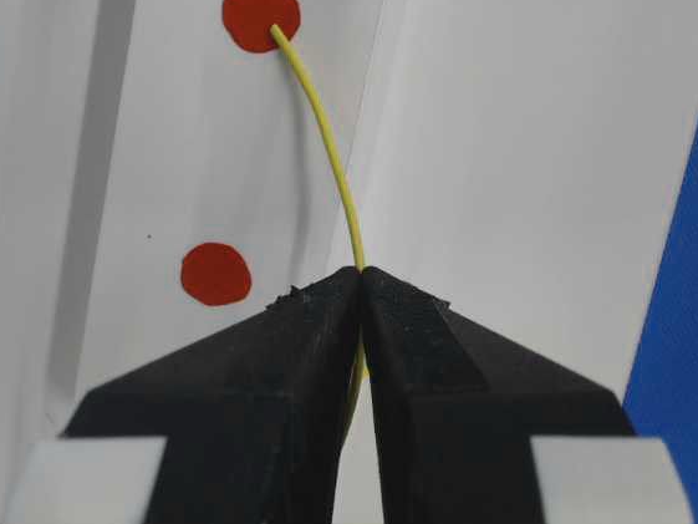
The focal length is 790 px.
The camera's distance to point (582, 123) comes out to 208 mm.
The distance of point (340, 233) from point (582, 123) is about 70 mm.
The photo places point (677, 66) at a depth of 208 mm.
